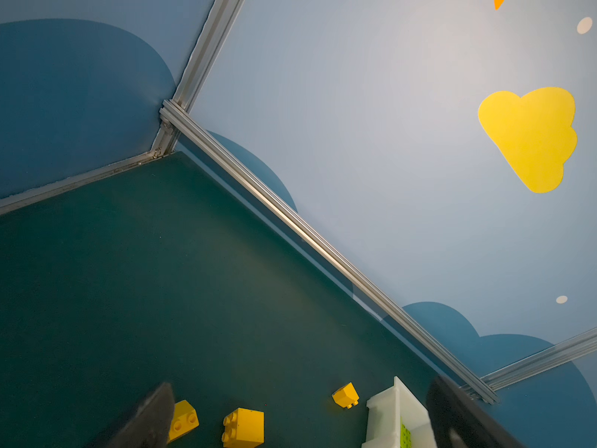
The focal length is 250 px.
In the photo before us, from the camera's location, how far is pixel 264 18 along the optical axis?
502mm

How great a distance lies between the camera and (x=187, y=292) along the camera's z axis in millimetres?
381

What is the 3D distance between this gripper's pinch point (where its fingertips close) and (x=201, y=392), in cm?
28.3

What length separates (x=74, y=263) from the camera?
306mm

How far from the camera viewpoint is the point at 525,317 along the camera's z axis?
68.3cm

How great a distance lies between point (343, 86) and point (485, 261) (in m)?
0.533

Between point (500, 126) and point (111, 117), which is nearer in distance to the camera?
point (111, 117)

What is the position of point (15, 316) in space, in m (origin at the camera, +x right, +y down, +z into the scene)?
(-0.280, 0.085, 0.240)

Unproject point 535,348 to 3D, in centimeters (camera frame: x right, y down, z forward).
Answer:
(70.3, 34.3, 71.9)

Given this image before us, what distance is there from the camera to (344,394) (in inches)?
16.65

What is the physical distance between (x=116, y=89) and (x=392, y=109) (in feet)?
1.652

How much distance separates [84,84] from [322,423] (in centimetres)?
59.3

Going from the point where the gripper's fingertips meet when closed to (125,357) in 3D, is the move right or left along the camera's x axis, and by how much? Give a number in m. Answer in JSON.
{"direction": "left", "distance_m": 0.198}

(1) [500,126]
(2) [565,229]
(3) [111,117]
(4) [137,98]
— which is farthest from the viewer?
(2) [565,229]

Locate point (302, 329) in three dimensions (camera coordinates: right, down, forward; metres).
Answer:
(0.008, 0.202, 0.497)

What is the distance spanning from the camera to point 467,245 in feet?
2.072

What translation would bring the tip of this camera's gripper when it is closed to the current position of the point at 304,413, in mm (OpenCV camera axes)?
(11, 223, 288)

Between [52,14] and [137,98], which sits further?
[137,98]

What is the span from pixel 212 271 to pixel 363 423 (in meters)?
0.384

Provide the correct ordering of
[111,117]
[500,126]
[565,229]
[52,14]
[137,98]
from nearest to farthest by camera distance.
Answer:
[52,14], [111,117], [137,98], [500,126], [565,229]

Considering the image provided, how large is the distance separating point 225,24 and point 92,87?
10.58 inches

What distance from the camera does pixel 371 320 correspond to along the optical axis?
720 millimetres

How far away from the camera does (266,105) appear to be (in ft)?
1.861

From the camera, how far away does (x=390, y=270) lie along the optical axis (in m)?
0.701

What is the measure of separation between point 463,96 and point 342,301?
1.652 ft

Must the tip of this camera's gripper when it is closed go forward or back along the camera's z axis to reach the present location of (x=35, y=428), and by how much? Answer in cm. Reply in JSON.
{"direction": "forward", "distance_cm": 11.0}

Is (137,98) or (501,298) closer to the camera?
(137,98)
